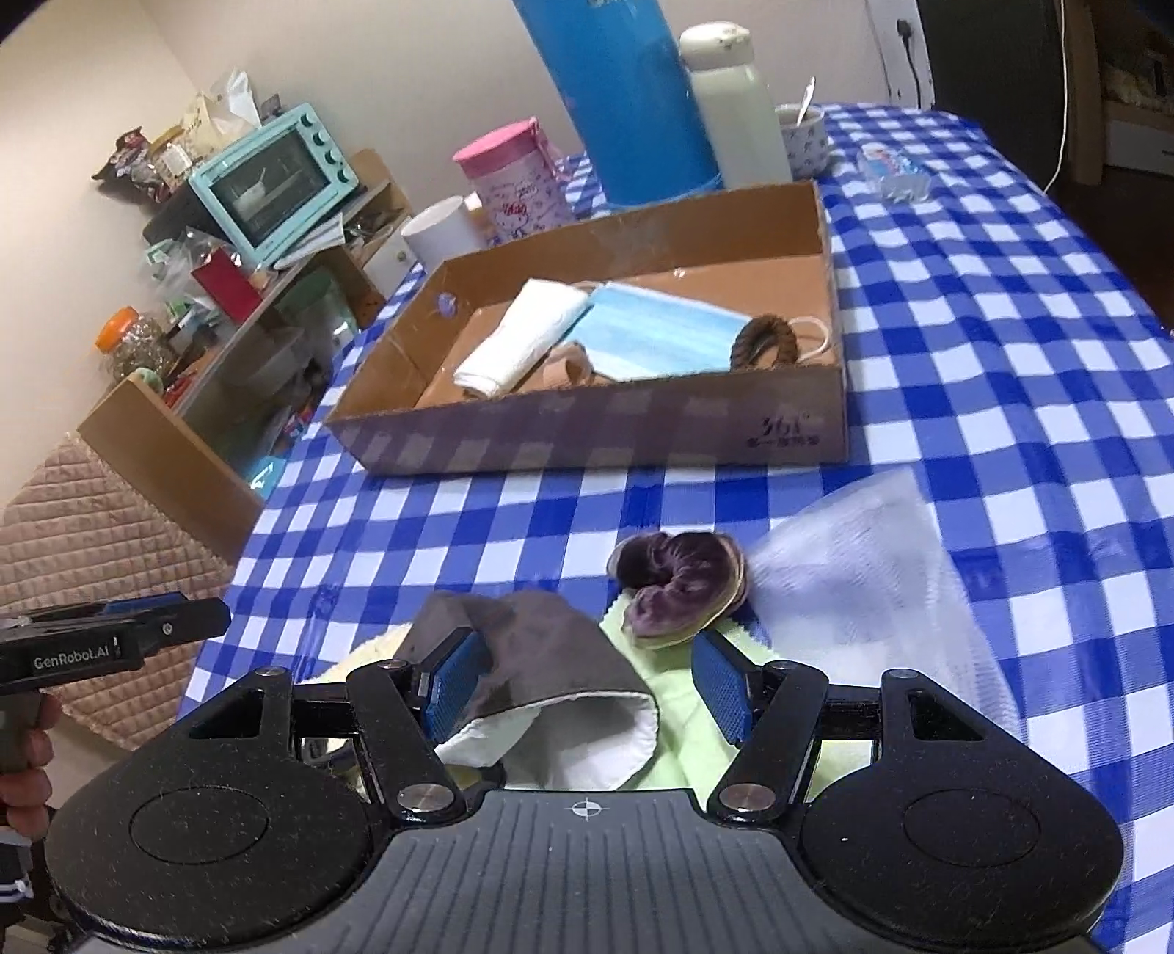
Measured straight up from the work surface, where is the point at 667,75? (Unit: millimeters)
146 millimeters
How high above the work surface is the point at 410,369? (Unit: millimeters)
28 millimeters
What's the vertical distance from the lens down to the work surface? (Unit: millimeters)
225 millimeters
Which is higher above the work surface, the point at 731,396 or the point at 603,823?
the point at 603,823
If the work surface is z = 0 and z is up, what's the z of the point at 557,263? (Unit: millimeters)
32 millimeters
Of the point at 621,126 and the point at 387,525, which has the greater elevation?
the point at 621,126
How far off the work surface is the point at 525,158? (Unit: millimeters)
105 millimeters
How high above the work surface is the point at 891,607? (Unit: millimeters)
28 millimeters
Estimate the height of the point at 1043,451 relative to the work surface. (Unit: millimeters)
0 millimeters
